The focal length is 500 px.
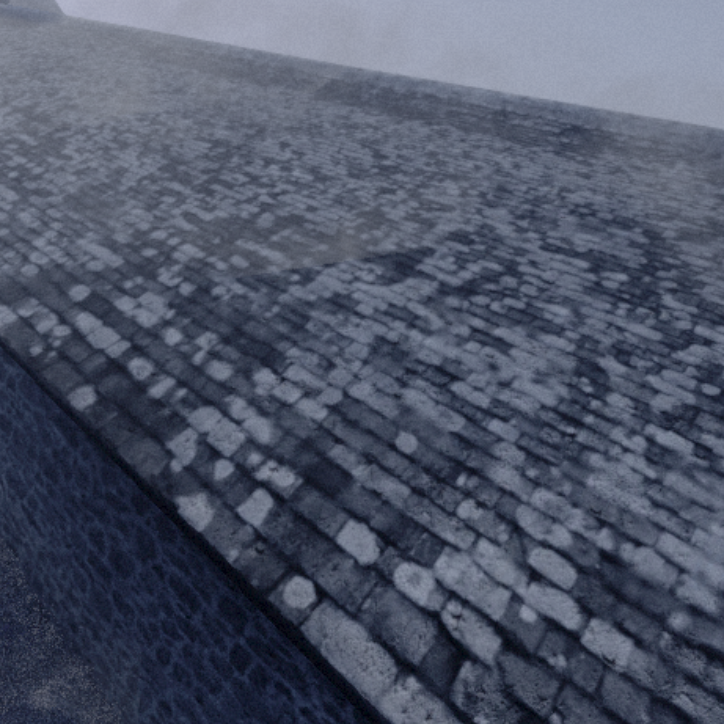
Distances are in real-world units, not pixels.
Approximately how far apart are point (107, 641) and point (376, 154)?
801 centimetres

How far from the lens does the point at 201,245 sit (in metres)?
7.04

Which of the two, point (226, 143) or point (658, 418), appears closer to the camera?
point (658, 418)

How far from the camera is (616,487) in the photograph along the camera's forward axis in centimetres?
439

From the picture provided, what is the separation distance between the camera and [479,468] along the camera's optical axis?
4.55 metres

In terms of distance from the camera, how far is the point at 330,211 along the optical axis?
24.6 feet

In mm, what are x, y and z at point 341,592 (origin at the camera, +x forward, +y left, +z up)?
(3917, 175, -1751)

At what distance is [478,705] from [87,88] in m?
14.7

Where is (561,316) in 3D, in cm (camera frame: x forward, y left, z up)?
(571, -215, 51)

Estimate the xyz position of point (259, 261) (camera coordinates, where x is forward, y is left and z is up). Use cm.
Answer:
(670, 141, 138)

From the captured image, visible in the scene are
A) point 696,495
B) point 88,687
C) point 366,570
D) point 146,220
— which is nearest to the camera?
point 366,570

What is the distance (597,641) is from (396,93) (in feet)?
33.0

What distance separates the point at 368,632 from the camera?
3741 millimetres

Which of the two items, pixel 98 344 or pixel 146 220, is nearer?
pixel 98 344

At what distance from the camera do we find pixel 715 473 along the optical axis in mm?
4437

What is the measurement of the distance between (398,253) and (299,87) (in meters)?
7.05

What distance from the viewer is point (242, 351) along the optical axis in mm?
5591

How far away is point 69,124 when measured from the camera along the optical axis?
10429 mm

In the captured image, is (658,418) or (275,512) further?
(658,418)

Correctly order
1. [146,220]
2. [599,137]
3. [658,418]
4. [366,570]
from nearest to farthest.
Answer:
[366,570], [658,418], [146,220], [599,137]

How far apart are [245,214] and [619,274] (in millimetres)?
5160

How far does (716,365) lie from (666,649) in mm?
2767

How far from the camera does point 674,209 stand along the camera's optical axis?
7.03 m
